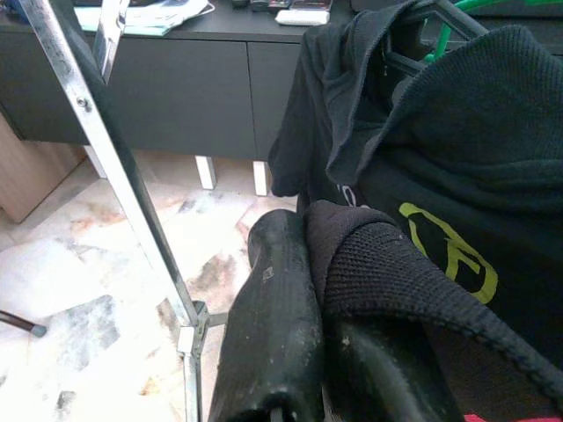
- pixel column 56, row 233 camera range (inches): 43.9
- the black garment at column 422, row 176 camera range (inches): 7.1
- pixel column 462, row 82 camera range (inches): 5.3
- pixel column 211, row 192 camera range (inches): 49.2
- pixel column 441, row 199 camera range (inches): 6.9
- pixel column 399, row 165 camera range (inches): 7.6
